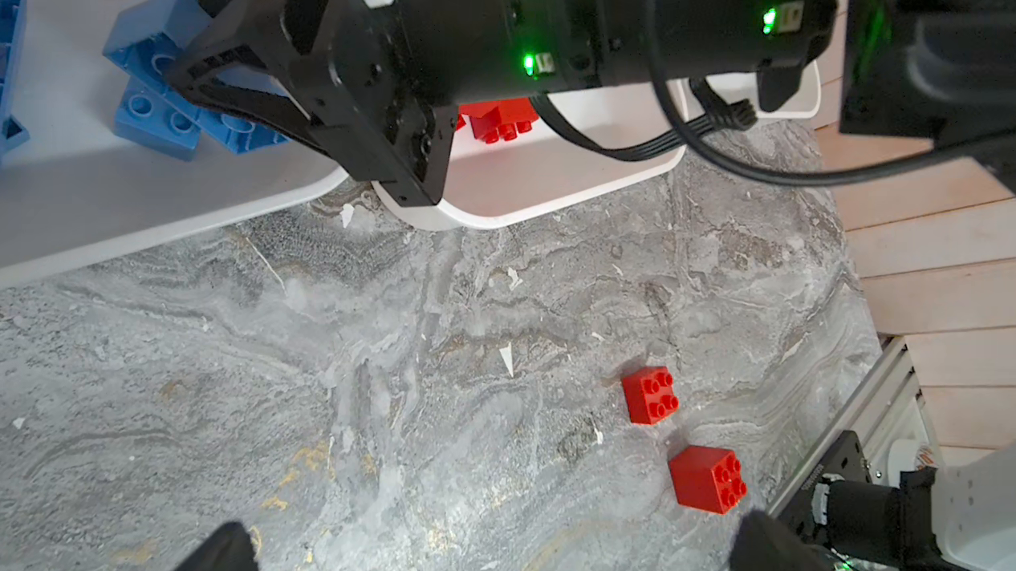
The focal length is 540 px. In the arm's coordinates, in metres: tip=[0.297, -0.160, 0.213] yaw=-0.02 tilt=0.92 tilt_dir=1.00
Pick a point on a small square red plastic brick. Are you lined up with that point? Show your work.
Small square red plastic brick: pixel (704, 471)
Spot straight below the gripper: (257, 454)
Gap right in the image ≈ 0.295 m
Gap up in the image ≈ -0.026 m
Image right, in the arm's axes = (cos(yaw), sin(yaw)) = (cos(-0.02), sin(-0.02)) = (1.000, -0.020)
Image up, in the arm's axes = (-sin(yaw), cos(yaw)) = (0.020, 1.000)
Move = gap right × image right + gap up × image up = 0.295 × (1.000, -0.020) + (-0.026) × (0.020, 1.000) = (0.294, -0.032) m
Goal = tip + move = (0.297, -0.160) + (0.294, -0.032) = (0.591, -0.192) m
Distance to move = √(0.294² + (-0.032)²) = 0.296 m
Lined up (within 0.02 m)? 0.296 ≥ 0.02, so no
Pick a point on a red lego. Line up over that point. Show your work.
Red lego: pixel (505, 117)
Spot straight below the gripper: (257, 454)
Gap right in the image ≈ 0.116 m
Gap up in the image ≈ 0.178 m
Image right, in the arm's axes = (cos(yaw), sin(yaw)) = (cos(-0.02), sin(-0.02)) = (1.000, -0.020)
Image up, in the arm's axes = (-sin(yaw), cos(yaw)) = (0.020, 1.000)
Move = gap right × image right + gap up × image up = 0.116 × (1.000, -0.020) + 0.178 × (0.020, 1.000) = (0.120, 0.176) m
Goal = tip + move = (0.297, -0.160) + (0.120, 0.176) = (0.417, 0.016) m
Distance to move = √(0.120² + 0.176²) = 0.213 m
Lined up before the move (within 0.02 m)? 0.213 ≥ 0.02, so no
